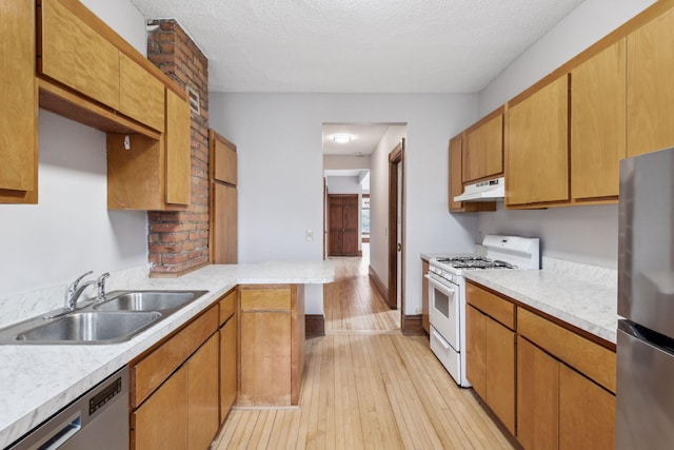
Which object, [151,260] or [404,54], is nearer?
[151,260]

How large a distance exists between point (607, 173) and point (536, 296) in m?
0.67

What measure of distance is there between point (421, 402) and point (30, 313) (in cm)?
232

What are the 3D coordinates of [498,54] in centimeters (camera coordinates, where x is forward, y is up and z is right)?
(276, 147, 139)

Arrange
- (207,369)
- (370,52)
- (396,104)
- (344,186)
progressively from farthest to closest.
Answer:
(344,186) > (396,104) > (370,52) > (207,369)

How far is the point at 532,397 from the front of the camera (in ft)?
5.29

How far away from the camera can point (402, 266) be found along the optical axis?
11.9 ft

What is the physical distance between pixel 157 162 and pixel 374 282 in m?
4.97

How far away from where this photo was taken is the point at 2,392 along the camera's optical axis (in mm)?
795

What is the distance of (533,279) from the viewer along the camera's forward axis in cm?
205

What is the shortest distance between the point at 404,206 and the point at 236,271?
6.52 feet

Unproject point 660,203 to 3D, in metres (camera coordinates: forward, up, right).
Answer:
(0.83, 0.05, 0.84)

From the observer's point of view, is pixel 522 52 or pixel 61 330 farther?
pixel 522 52

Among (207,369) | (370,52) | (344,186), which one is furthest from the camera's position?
(344,186)

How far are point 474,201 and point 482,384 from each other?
1.61 m

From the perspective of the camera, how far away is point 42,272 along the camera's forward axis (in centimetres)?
145

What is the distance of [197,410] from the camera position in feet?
5.12

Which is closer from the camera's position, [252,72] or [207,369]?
[207,369]

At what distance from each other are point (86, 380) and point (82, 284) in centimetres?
101

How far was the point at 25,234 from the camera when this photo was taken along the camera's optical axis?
1364mm

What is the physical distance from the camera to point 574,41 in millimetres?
2189

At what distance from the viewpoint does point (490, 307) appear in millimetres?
2033

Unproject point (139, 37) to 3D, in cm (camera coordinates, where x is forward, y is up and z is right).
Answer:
(220, 128, -135)
